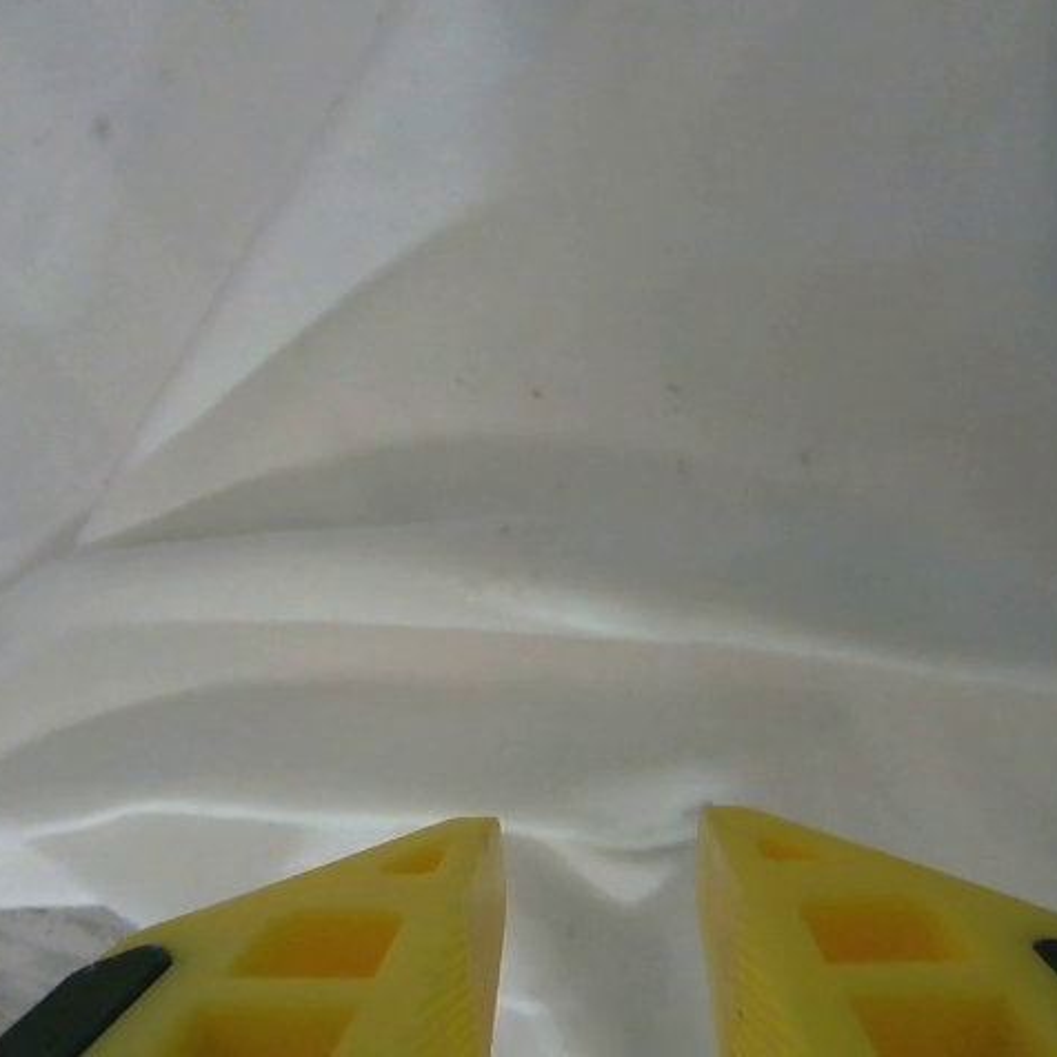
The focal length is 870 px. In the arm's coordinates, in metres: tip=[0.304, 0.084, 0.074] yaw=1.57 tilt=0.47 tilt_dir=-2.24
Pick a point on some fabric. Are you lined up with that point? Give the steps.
Fabric: pixel (580, 414)
Where the gripper would land: (730, 676)
Offset right in the image ≈ -0.026 m
Offset up in the image ≈ 0.045 m
Image right, in the arm's axes = (cos(yaw), sin(yaw)) = (cos(1.57), sin(1.57)) = (0.001, 1.000)
Image up, in the arm's axes = (-sin(yaw), cos(yaw)) = (-1.000, 0.001)
Move = offset right × image right + offset up × image up = -0.026 × (0.001, 1.000) + 0.045 × (-1.000, 0.001) = (-0.045, -0.026) m
New position = tip + move = (0.304, 0.084) + (-0.045, -0.026) = (0.259, 0.058) m
Length of the move = √((-0.045)² + (-0.026)²) = 0.052 m
Lined up (within 0.02 m)? 0.052 ≥ 0.02, so no
